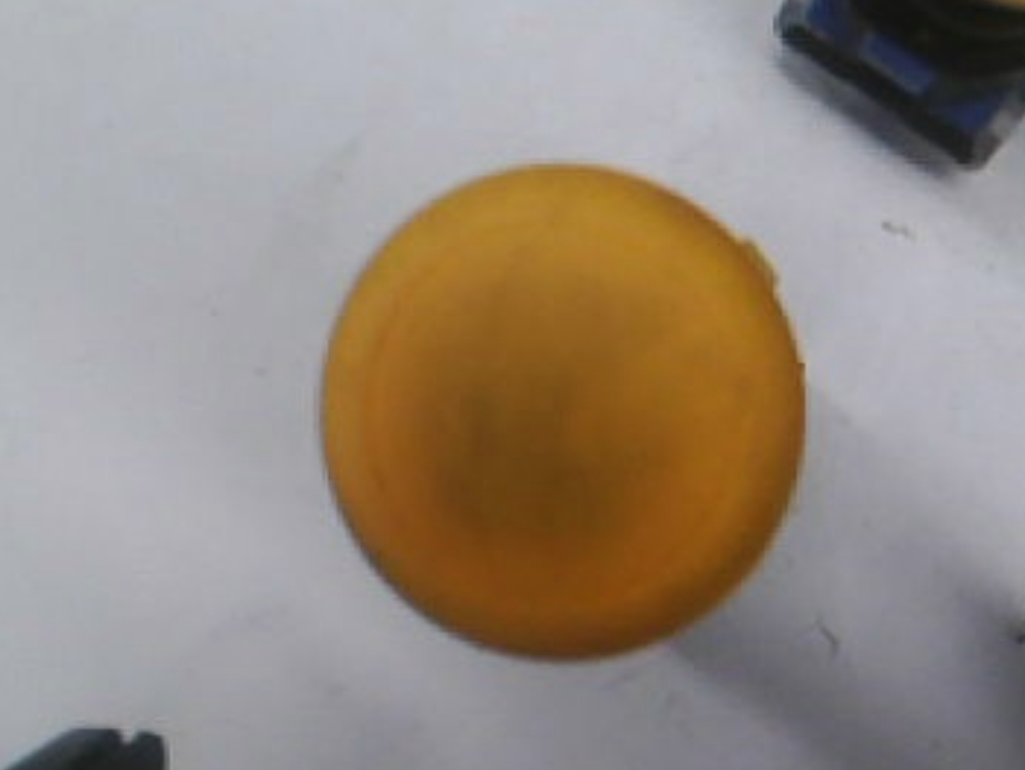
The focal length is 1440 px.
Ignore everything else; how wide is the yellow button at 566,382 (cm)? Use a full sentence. Edge to edge, the yellow button at 566,382 spans 3.8 cm.
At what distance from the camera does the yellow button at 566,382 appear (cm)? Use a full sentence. From the look of it, the yellow button at 566,382 is 11.1 cm from the camera.
